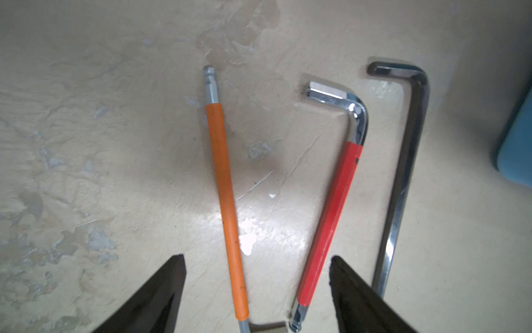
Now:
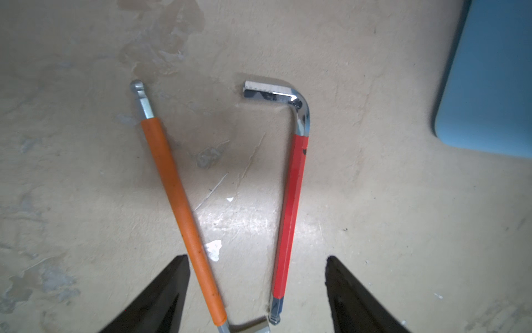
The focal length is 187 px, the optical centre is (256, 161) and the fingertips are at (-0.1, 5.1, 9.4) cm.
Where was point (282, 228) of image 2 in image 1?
[318, 234]
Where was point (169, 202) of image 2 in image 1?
[217, 186]
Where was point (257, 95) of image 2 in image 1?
[319, 97]
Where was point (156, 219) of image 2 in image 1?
[199, 202]
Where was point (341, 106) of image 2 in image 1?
[399, 121]
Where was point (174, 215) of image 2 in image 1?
[219, 200]
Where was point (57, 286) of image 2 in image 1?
[100, 248]
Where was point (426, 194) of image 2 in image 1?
[474, 229]
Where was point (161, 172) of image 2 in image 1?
[215, 157]
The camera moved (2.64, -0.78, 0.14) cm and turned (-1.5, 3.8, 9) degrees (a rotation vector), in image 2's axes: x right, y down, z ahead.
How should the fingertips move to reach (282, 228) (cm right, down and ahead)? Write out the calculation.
Match in image 1: (318, 234)
Lens distortion: small
With the camera's turn undone = (318, 234) rotated by (1.5, -3.8, -9) degrees = (314, 218)
Disparity in x = 314 - 282 = 32 px
Pixels from centre = 314 - 256 = 58 px
Depth = (focal length × move right - pixels from centre × move ahead) / disparity = (187 × 2.64 - 58 × 0.14) / 32 = (493.68 - 8.12) / 32 = 485.56 / 32 = 15.2 cm
Right of the camera ≈ 2.1 cm
Down from the camera ≈ 5.2 cm
Offset = (right, down, depth) - fingertips = (2.1, 5.2, 15.2) - (-0.1, 5.1, 9.4) = (2.2, 0.1, 5.8) cm
Between the fingers? no
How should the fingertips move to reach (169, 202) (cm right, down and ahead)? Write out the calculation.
Match in image 1: (217, 186)
Lens distortion: small
With the camera's turn undone = (217, 186) rotated by (1.5, -3.8, -9) degrees = (208, 188)
Disparity in x = 208 - 169 = 39 px
Pixels from centre = 208 - 256 = -48 px
Depth = (focal length × move right - pixels from centre × move ahead) / disparity = (187 × 2.64 - (-48) × 0.14) / 39 = (493.68 - (-6.72)) / 39 = 500.4 / 39 = 12.8 cm
Right of the camera ≈ -5.9 cm
Down from the camera ≈ 2.6 cm
Offset = (right, down, depth) - fingertips = (-5.9, 2.6, 12.8) - (-0.1, 5.1, 9.4) = (-5.8, -2.5, 3.4) cm
Between the fingers? no
